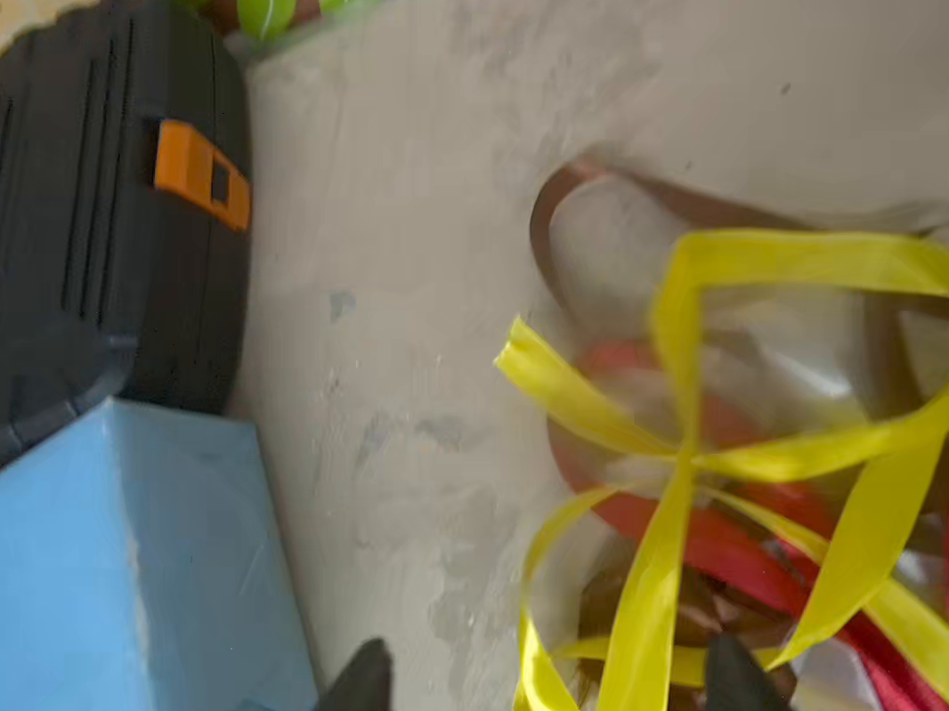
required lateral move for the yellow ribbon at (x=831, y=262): right
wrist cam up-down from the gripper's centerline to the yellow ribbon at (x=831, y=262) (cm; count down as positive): -0.5
